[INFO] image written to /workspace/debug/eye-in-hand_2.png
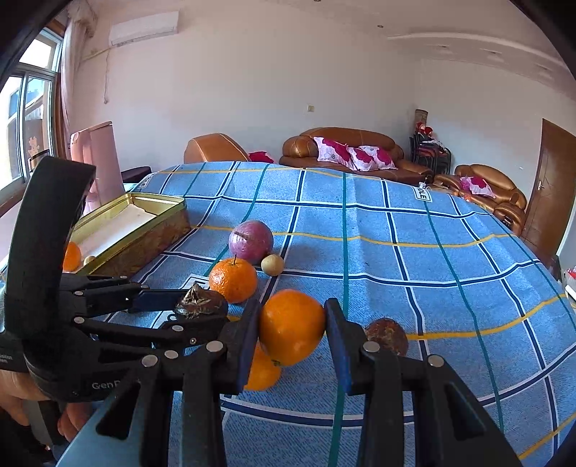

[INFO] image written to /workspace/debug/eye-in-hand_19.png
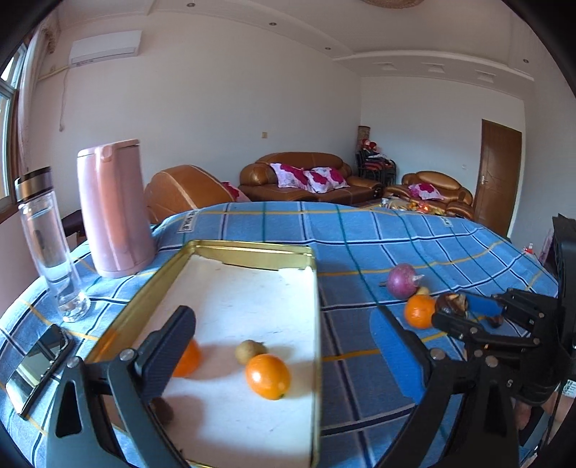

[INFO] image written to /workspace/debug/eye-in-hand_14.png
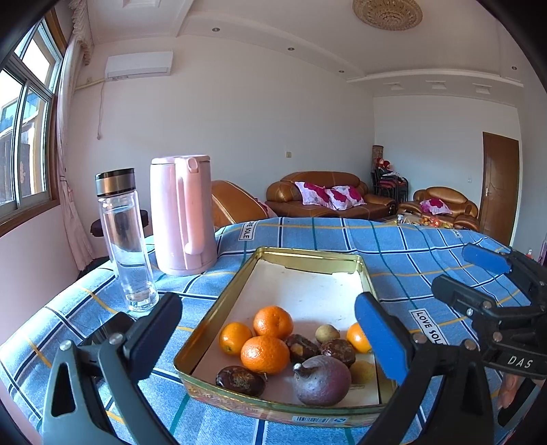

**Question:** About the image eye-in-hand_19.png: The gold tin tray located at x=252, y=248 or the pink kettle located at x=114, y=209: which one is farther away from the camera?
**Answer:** The more distant is the gold tin tray.

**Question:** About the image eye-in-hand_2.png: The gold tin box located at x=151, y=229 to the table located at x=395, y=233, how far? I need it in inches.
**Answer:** Approximately 13.6 in.

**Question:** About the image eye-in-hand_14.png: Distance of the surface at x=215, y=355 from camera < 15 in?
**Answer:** Yes

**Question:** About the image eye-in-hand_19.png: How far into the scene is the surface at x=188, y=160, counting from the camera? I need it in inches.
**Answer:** The surface at x=188, y=160 sits about 85.5 in away.

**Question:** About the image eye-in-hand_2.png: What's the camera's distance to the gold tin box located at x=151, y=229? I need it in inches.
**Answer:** The depth is 9.8 in.

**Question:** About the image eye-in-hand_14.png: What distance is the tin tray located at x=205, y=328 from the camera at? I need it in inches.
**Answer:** The camera is 8.2 in from the tin tray located at x=205, y=328.

